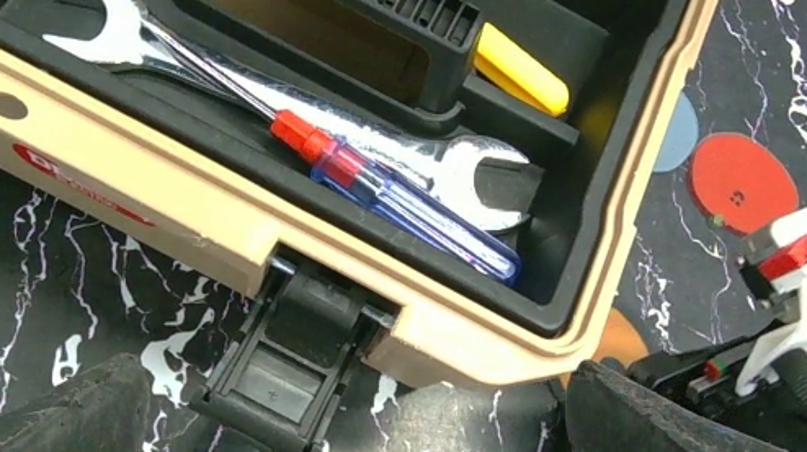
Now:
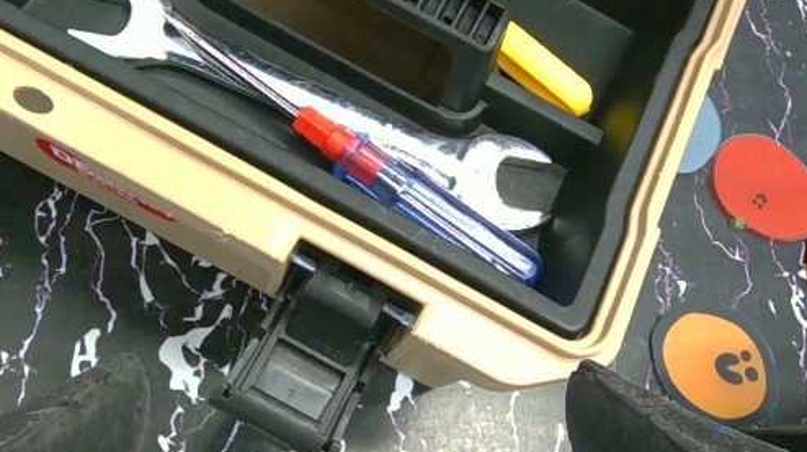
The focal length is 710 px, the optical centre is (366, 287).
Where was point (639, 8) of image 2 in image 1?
[614, 9]
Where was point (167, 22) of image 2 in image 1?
[143, 26]
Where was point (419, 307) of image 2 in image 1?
[397, 308]
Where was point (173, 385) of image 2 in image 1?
[156, 390]
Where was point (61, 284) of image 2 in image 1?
[41, 290]
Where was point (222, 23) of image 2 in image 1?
[199, 27]
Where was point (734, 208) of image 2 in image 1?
[712, 205]
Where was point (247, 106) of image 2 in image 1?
[224, 110]
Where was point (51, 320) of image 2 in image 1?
[31, 327]
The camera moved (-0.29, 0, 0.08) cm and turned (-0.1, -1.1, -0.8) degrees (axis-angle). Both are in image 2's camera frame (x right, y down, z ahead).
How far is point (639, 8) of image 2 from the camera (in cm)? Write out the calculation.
In image 1: (614, 9)
Lens distortion: small
Corrected for the turn = (614, 9) rotated by (0.1, 1.1, 0.8) degrees = (633, 9)
Parallax in x = 633 − 639 = -6 px, too small to triangulate
Depth by eye ≈ 34.8 cm
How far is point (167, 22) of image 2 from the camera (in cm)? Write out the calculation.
In image 1: (143, 26)
Lens distortion: small
Corrected for the turn = (143, 26) rotated by (0.1, 1.1, 0.8) degrees = (161, 23)
Parallax in x = 161 − 167 = -6 px, too small to triangulate
Depth by eye ≈ 30.5 cm
